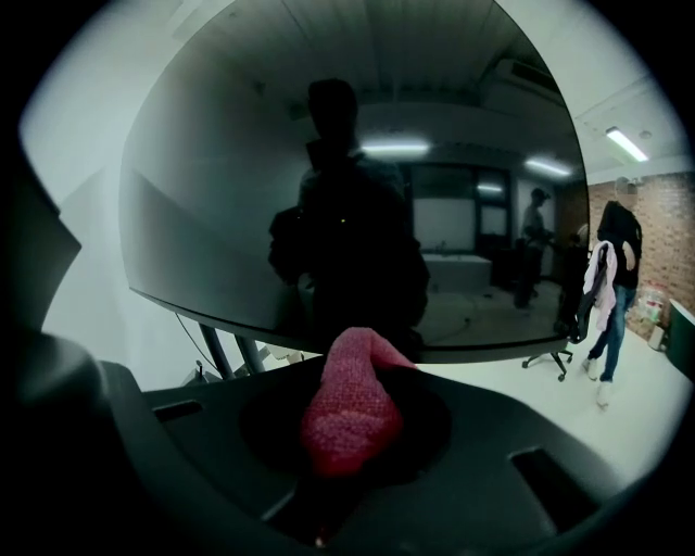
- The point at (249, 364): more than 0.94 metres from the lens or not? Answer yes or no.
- no
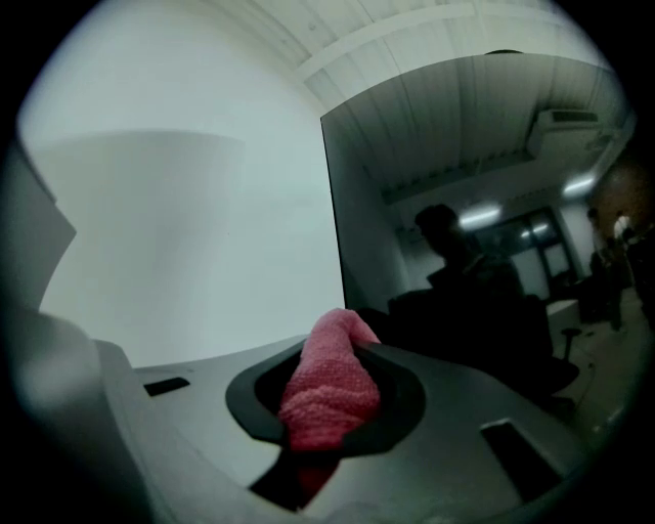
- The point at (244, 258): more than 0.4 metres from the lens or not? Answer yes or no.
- no
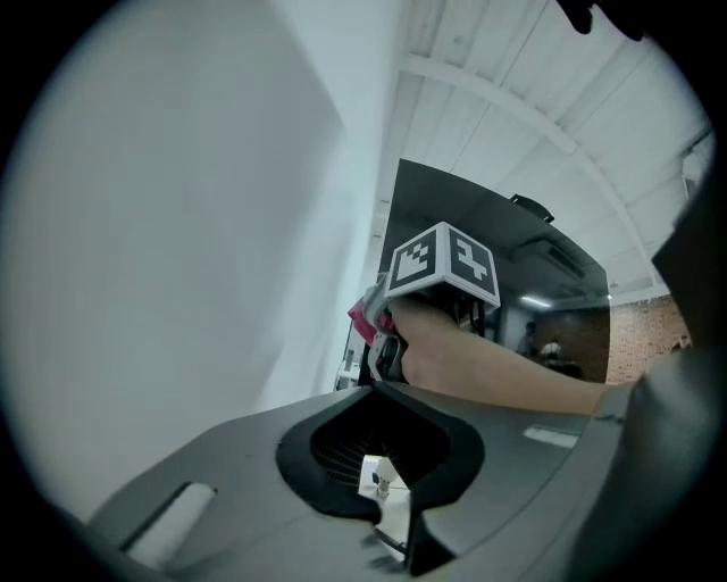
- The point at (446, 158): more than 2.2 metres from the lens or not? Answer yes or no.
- no
